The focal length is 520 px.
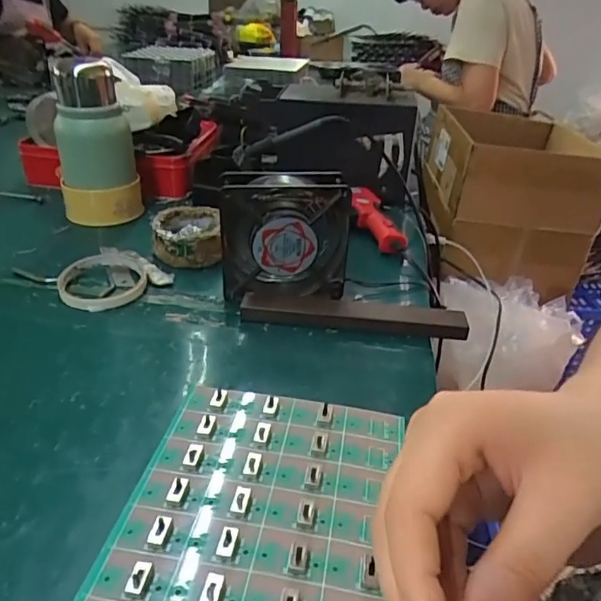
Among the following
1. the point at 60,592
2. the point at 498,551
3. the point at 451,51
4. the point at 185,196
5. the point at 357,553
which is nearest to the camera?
the point at 498,551

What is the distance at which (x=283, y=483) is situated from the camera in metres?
0.253

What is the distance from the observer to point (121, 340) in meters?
0.454

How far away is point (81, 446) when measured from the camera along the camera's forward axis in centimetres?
35.7

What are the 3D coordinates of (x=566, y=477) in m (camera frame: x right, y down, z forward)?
(0.088, 0.058, 0.171)

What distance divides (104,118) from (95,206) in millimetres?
104

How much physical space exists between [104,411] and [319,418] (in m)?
0.187

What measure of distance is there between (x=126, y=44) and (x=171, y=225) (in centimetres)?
195.9

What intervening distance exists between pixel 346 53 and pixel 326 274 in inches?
66.95

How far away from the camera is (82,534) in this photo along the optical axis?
29.9cm

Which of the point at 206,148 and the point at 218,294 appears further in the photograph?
the point at 206,148

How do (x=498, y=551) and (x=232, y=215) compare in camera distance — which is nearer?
(x=498, y=551)

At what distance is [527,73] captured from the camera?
1.333 metres

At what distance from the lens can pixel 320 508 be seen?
24.1 centimetres

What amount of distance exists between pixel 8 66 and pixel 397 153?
0.982 meters

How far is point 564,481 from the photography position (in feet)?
0.558

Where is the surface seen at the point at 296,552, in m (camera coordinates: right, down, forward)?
(-0.002, 0.106, 0.218)

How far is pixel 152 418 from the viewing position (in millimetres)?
381

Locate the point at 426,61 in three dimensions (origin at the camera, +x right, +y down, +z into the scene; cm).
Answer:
(37.5, -70.9, 154.1)

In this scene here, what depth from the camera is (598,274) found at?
113.8 centimetres

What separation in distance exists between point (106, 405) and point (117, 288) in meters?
0.164

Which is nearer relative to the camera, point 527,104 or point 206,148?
point 206,148

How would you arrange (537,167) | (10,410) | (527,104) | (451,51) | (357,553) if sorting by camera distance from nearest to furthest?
(357,553) < (10,410) < (537,167) < (451,51) < (527,104)
